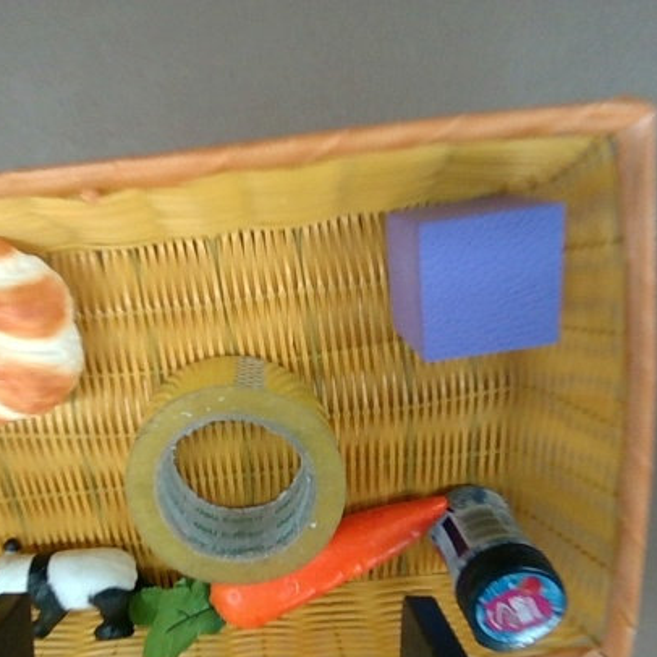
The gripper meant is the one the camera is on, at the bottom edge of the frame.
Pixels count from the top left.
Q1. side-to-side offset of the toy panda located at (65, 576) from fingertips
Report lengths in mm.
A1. left: 96 millimeters

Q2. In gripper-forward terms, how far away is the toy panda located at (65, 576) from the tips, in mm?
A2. around 180 millimeters

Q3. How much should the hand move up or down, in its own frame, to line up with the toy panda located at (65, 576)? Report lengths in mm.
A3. down: 55 millimeters

